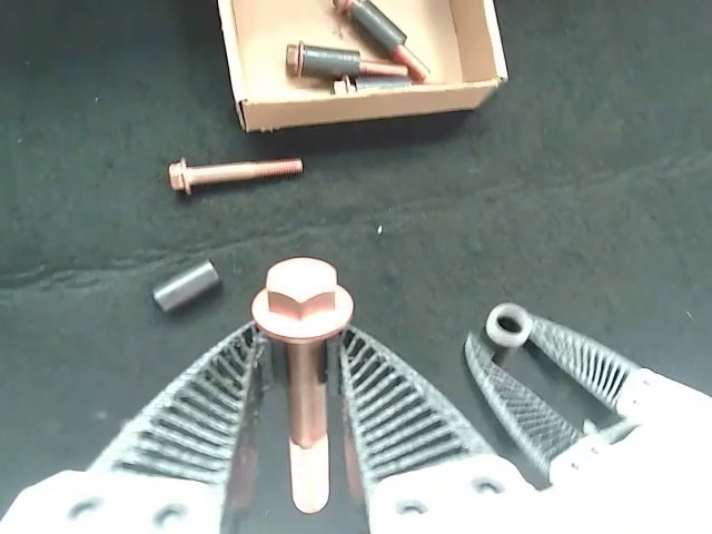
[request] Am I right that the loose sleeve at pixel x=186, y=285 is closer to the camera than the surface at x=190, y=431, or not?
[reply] No
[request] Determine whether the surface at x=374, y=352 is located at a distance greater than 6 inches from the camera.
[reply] No
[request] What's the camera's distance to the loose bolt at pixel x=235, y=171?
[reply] 29.0 centimetres
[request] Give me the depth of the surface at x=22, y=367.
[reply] 26.6 centimetres
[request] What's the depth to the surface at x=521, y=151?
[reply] 33.2 centimetres
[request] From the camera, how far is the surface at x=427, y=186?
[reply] 31.8 centimetres
